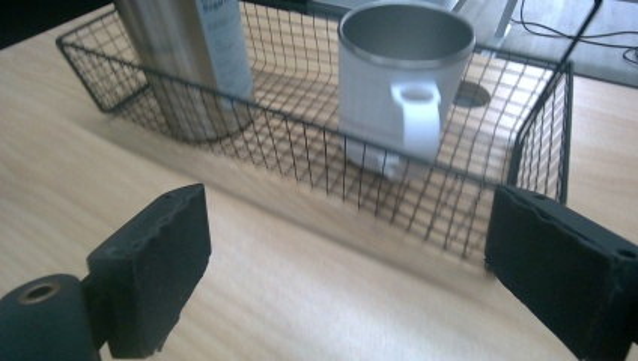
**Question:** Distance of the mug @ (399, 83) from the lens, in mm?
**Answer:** 186 mm.

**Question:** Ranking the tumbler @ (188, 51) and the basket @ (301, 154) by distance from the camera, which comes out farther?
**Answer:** The basket.

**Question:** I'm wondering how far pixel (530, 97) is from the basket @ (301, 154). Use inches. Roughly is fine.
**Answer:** 9 in.

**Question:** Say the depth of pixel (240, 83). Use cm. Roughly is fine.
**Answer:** 27 cm.

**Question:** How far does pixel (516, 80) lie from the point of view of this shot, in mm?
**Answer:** 345 mm.

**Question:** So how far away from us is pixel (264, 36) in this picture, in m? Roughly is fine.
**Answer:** 0.42 m.

